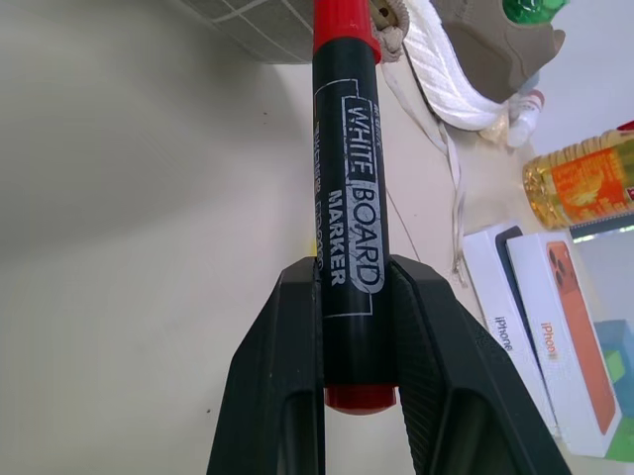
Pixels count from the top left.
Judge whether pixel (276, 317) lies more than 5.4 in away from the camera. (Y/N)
N

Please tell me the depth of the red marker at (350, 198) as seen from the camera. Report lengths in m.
0.091 m.

